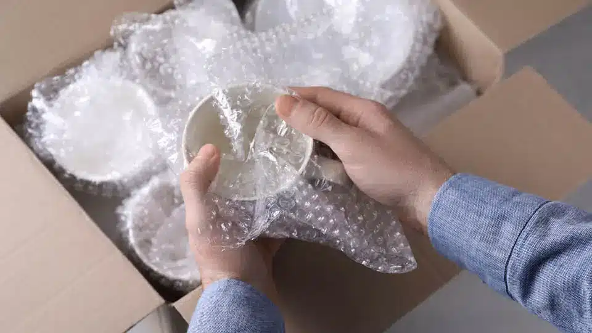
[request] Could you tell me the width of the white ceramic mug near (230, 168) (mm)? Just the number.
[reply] 79
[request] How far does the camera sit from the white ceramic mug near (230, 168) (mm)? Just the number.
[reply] 517
